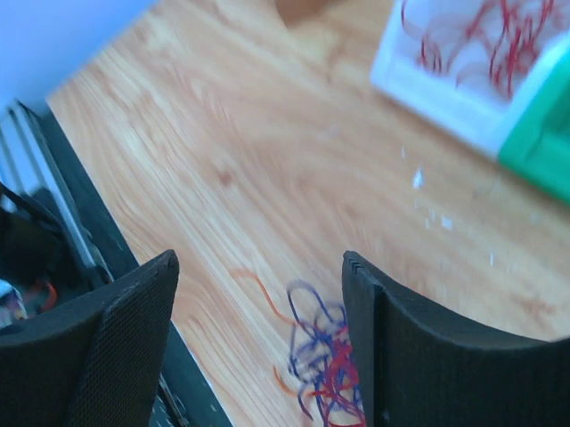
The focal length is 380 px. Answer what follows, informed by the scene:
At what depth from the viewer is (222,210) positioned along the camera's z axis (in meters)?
0.353

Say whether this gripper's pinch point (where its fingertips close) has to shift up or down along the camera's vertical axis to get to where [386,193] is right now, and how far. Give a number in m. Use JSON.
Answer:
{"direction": "up", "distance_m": 0.035}

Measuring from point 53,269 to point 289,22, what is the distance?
0.358m

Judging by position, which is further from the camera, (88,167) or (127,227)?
(88,167)

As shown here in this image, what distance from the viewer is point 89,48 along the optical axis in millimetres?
577

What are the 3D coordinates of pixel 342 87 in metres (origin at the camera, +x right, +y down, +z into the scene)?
(0.055, -0.121, 0.367)

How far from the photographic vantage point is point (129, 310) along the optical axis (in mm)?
96

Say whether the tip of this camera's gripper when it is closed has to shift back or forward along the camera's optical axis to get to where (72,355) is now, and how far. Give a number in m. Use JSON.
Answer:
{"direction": "back", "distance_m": 0.079}

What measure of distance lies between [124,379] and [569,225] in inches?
11.00

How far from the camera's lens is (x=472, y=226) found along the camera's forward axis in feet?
0.898

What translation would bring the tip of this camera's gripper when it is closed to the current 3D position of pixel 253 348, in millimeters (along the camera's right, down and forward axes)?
(-15, 83, 140)

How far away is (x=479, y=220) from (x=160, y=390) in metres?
0.275

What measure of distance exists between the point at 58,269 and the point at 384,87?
1.147 feet

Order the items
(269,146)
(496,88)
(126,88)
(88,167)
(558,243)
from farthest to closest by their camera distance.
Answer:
(126,88) → (88,167) → (269,146) → (496,88) → (558,243)

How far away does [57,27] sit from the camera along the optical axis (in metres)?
0.537

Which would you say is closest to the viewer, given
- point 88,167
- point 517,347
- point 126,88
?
point 517,347

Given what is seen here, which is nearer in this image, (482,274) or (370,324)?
(370,324)

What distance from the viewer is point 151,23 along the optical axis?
1.739 ft

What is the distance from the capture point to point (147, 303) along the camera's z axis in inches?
4.30

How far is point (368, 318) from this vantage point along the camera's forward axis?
0.349ft

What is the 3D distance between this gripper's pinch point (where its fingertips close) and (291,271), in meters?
0.159

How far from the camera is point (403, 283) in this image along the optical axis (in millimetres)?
273

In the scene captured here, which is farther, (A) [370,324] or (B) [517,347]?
(A) [370,324]

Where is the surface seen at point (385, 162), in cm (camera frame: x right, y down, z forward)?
(8.3, -4.2, 31.8)

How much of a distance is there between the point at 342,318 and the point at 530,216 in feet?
0.482

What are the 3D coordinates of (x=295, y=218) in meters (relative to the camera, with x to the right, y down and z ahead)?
(0.008, 0.004, 0.324)

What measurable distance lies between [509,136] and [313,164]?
0.497 feet
